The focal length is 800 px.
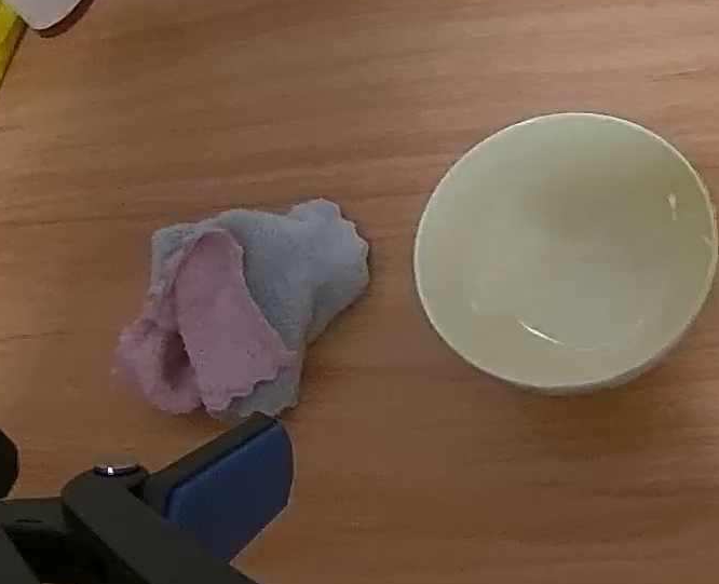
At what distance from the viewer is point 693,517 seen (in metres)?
0.287

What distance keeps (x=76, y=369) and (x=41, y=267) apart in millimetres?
86

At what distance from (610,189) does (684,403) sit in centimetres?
9.4

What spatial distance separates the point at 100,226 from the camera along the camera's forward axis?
0.484 metres

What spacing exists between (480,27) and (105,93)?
273 millimetres

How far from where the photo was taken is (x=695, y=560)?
280mm

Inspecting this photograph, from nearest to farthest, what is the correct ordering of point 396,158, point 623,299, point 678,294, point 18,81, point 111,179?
point 678,294
point 623,299
point 396,158
point 111,179
point 18,81

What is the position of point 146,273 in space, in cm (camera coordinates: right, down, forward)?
(-12.5, -0.9, 45.3)

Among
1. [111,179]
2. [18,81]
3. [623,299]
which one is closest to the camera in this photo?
[623,299]

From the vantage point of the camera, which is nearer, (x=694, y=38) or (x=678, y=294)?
(x=678, y=294)

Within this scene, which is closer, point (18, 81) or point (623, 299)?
point (623, 299)

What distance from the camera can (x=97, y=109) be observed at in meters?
0.535

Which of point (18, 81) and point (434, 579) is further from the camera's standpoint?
point (18, 81)

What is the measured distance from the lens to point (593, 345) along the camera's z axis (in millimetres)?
305

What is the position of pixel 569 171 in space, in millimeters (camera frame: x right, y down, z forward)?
(83, -49, 310)

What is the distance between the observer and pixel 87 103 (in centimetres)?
54.1

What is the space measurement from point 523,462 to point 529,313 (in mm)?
63

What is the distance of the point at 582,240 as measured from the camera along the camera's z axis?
31.9cm

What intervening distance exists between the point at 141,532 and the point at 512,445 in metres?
0.262

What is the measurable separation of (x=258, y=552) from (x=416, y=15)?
0.307 metres

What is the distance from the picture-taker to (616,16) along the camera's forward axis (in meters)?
0.396

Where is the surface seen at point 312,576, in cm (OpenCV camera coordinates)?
(-2.5, 12.4, 33.8)

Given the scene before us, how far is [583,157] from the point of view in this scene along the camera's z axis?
0.304m
